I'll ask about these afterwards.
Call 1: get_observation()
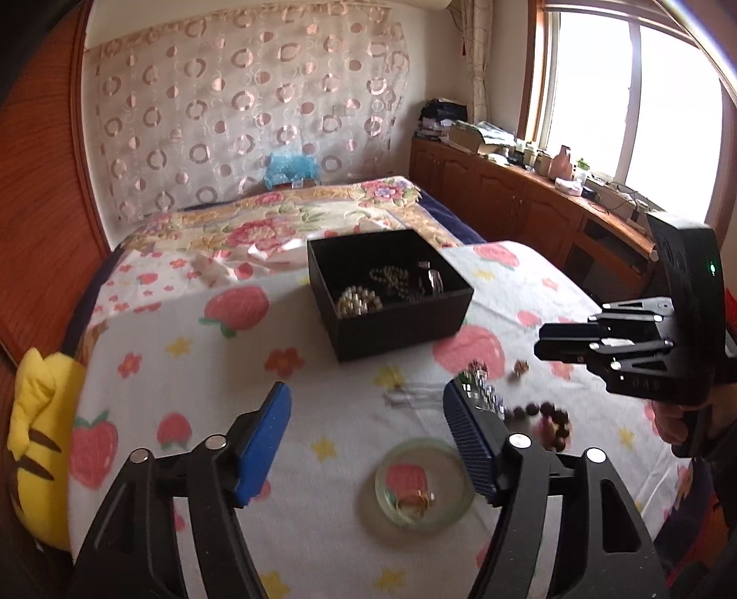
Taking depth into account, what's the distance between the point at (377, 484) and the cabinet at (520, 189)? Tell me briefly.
Best guess: 1.568 m.
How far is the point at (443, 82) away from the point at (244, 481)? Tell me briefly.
About 2.593 m, straight-line.
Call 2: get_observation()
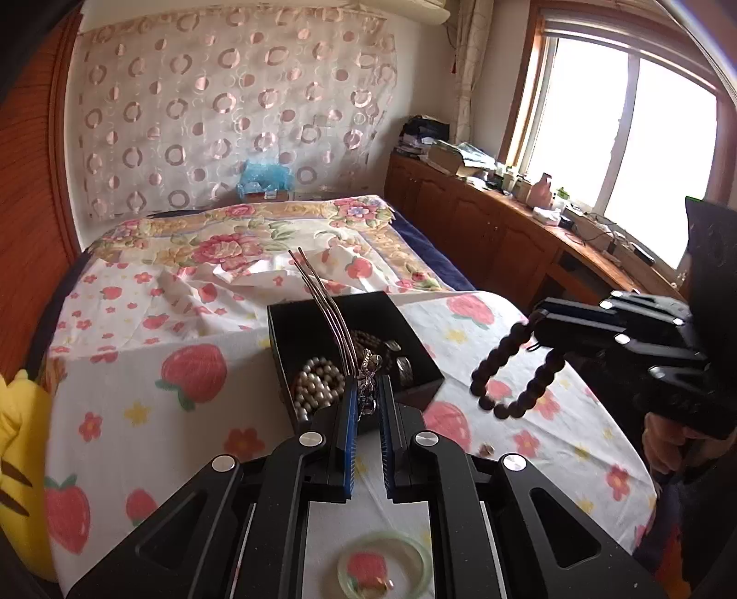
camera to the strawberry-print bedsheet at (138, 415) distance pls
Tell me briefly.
About 0.192 m from the camera.
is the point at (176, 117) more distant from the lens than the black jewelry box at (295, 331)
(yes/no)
yes
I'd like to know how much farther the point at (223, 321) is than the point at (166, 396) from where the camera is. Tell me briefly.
Approximately 0.390 m.
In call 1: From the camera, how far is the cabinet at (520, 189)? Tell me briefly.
The cabinet at (520, 189) sits about 1.256 m away.
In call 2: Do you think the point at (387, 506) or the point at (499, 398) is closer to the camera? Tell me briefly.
I'd say the point at (387, 506).
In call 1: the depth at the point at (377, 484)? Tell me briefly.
Estimated at 0.168 m.
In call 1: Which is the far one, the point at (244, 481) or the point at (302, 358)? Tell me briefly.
The point at (302, 358).
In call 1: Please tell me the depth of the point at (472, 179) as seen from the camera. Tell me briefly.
Its depth is about 1.564 m.
